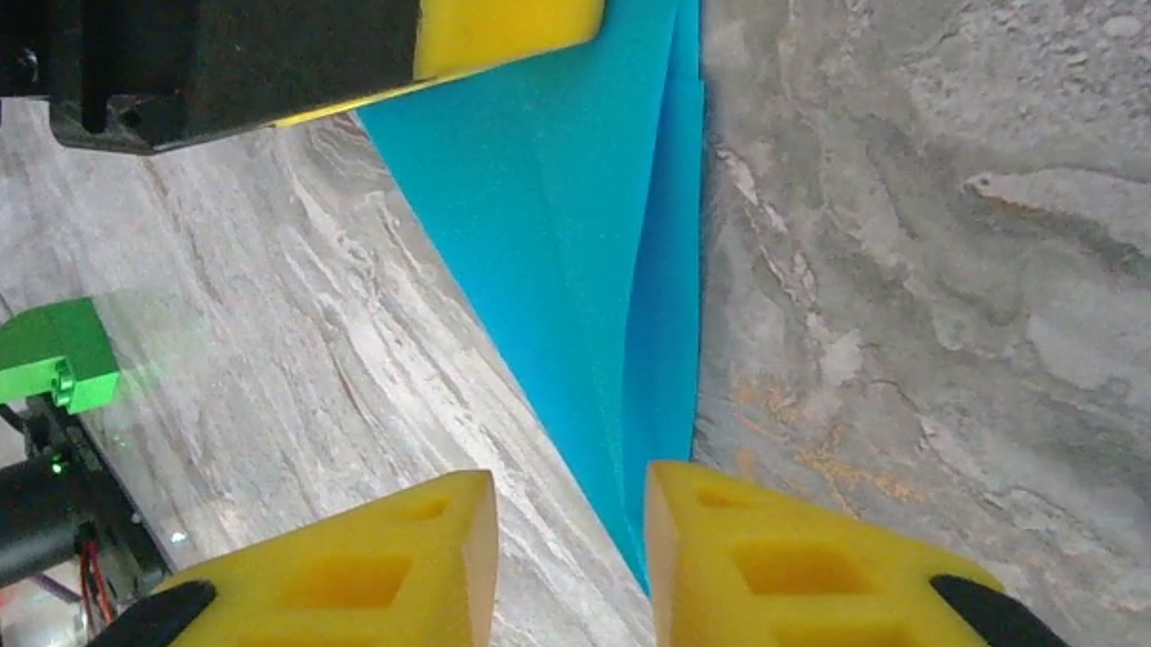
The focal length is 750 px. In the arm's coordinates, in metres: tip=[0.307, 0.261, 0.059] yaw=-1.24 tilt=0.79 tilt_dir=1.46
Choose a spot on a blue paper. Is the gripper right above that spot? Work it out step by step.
Blue paper: at (546, 172)
Where the gripper would land: (751, 398)
Error right in the picture: about -0.044 m
Error up in the picture: about 0.038 m
Picture right, in the arm's axes = (cos(yaw), sin(yaw)) = (cos(-1.24), sin(-1.24)) = (0.325, -0.946)
Picture up, in the arm's axes = (-sin(yaw), cos(yaw)) = (0.946, 0.325)
Move = error right * picture right + error up * picture up = -0.044 * (0.325, -0.946) + 0.038 * (0.946, 0.325) = (0.022, 0.054) m
New position = tip + move = (0.307, 0.261) + (0.022, 0.054) = (0.329, 0.315) m
Distance to move = sqrt(0.022^2 + 0.054^2) = 0.058 m
Lined up (within 0.02 m)? 0.058 >= 0.02, so no
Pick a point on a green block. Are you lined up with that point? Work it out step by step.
Green block: at (52, 351)
Where the gripper would land: (751, 398)
Error right in the picture: about -0.360 m
Error up in the picture: about -0.057 m (measured in the arm's xy plane; from this camera angle, the point appears above the landing spot)
Picture right, in the arm's axes = (cos(yaw), sin(yaw)) = (cos(-1.24), sin(-1.24)) = (0.325, -0.946)
Picture up, in the arm's axes = (-sin(yaw), cos(yaw)) = (0.946, 0.325)
Move = error right * picture right + error up * picture up = -0.360 * (0.325, -0.946) + (-0.057) * (0.946, 0.325) = (-0.171, 0.322) m
New position = tip + move = (0.307, 0.261) + (-0.171, 0.322) = (0.136, 0.583) m
Distance to move = sqrt((-0.171)^2 + 0.322^2) = 0.365 m
Lined up (within 0.02 m)? 0.365 >= 0.02, so no
